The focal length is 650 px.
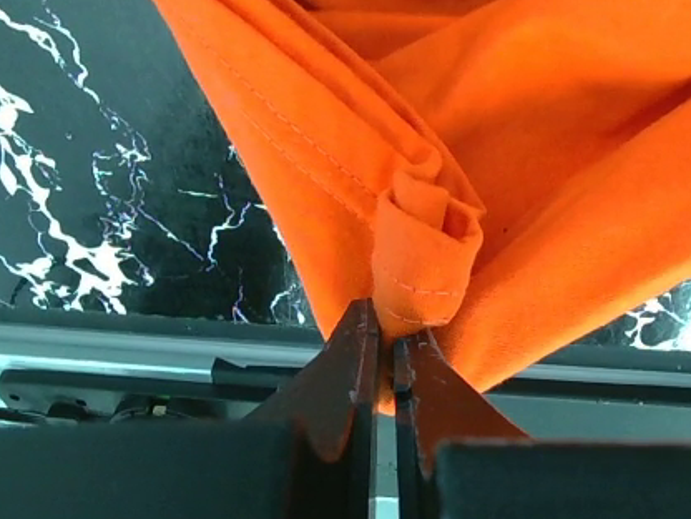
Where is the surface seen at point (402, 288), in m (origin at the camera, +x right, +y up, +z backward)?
(0.011, -0.006, -0.127)

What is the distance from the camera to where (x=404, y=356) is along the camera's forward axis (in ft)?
0.358

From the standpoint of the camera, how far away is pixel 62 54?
0.763 feet

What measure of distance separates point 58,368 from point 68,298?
0.066 meters

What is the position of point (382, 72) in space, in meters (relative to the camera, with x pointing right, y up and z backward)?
(0.010, 0.052, -0.178)

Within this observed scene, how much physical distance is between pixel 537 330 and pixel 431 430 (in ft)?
0.318

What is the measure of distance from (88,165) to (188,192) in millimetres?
41

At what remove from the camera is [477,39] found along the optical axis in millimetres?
166

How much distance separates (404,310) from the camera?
0.418 feet

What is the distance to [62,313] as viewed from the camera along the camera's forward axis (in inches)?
13.42

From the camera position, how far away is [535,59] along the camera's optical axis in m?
0.162

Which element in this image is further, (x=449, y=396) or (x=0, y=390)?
(x=0, y=390)

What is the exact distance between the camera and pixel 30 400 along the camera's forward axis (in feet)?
1.300

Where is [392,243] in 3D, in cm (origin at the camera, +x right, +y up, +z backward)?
(1.0, 0.3, -12.8)

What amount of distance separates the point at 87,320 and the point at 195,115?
0.492ft

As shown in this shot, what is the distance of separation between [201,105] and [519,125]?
0.120 m

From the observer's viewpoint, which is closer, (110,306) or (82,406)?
(110,306)

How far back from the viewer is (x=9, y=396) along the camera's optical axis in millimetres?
397

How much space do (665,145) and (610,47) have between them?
29 mm

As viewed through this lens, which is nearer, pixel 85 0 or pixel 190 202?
pixel 85 0

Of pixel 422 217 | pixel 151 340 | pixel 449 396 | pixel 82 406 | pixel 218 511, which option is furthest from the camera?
pixel 82 406

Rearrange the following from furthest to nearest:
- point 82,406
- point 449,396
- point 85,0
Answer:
point 82,406 > point 85,0 > point 449,396

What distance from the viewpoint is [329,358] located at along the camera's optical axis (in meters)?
0.108
